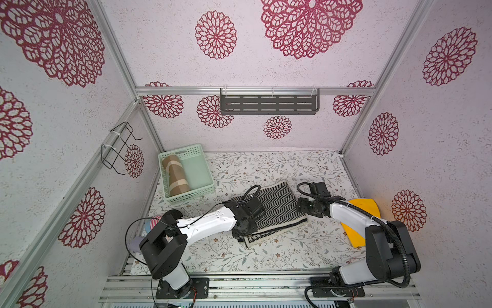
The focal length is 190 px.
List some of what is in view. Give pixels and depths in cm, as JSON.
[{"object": "brown beige plaid scarf", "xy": [178, 183], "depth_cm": 100.3}, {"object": "mint green plastic basket", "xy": [185, 174], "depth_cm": 116.0}]
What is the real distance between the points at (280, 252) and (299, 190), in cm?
29.7
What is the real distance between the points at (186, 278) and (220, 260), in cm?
21.7
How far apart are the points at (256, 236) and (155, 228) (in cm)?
52.1
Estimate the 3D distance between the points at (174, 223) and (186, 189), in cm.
53.7
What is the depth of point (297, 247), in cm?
86.1
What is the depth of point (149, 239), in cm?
46.6
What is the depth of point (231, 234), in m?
0.90
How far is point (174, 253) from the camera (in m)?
0.44
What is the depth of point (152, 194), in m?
1.06
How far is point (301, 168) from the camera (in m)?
1.16
